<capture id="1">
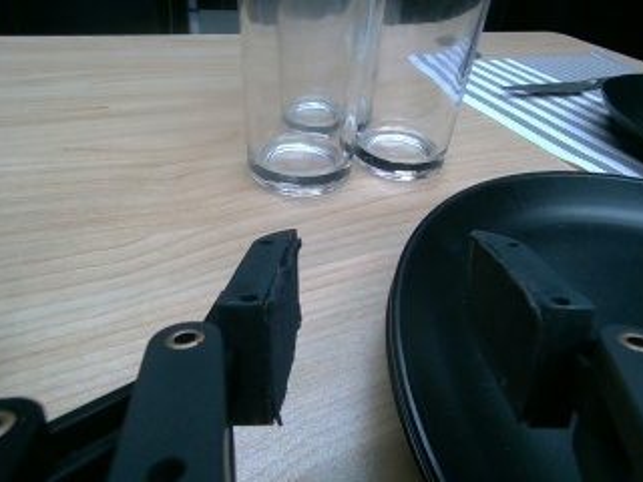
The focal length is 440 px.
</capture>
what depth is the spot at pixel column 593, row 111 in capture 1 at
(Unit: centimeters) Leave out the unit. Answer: 37.1
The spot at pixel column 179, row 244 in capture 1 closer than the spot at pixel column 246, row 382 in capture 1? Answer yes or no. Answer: No
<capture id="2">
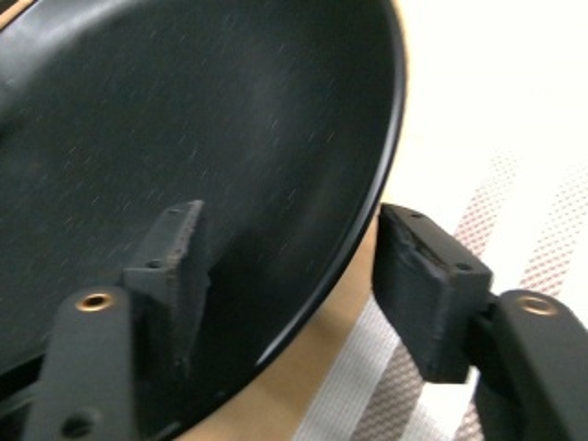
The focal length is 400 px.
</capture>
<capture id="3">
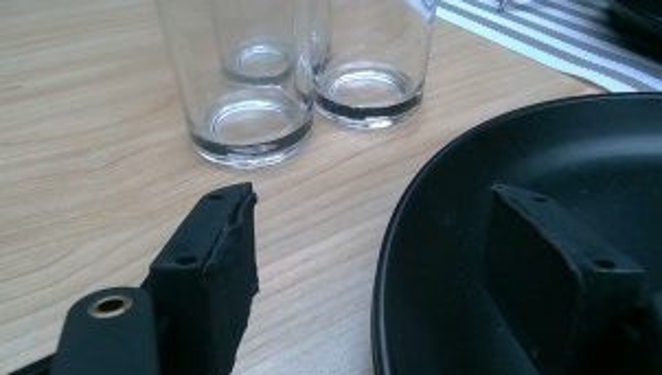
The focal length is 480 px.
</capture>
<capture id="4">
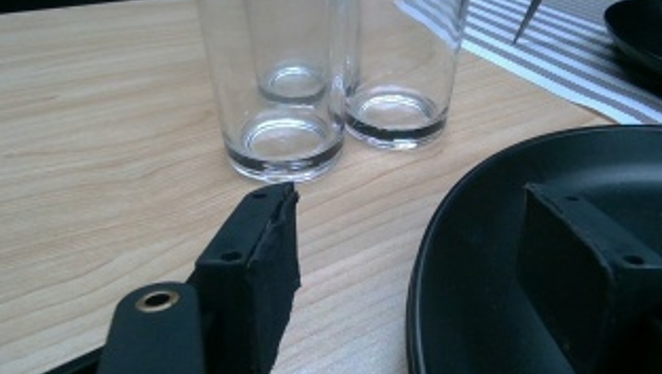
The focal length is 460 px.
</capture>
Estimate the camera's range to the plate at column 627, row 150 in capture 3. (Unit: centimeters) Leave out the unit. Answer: 17.9
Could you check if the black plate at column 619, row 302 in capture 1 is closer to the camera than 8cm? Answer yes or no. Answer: No
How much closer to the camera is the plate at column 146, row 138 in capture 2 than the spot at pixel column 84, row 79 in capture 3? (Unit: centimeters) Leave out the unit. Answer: 10.3
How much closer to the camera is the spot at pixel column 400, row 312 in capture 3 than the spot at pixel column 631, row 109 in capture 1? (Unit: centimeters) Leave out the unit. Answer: 23.8
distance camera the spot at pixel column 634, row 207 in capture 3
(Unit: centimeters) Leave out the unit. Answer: 16.6
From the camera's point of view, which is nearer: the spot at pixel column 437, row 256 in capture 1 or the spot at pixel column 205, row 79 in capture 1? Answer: spot at pixel column 437, row 256 in capture 1
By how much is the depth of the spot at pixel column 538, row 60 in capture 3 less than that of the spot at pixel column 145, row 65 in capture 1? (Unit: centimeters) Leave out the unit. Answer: 8.2
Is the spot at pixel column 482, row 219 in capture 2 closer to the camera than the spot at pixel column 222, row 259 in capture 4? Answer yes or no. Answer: No
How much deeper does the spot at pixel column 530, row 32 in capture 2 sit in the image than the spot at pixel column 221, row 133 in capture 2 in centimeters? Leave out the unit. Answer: 3.2
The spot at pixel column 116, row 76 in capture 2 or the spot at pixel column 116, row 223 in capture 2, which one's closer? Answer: spot at pixel column 116, row 223 in capture 2
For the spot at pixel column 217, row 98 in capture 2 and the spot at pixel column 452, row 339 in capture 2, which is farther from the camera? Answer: spot at pixel column 217, row 98 in capture 2
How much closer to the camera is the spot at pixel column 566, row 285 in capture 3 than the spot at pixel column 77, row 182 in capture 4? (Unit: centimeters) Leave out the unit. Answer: 14.2
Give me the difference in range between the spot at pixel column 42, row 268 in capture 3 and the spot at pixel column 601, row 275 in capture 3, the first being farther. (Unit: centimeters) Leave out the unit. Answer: 9.6
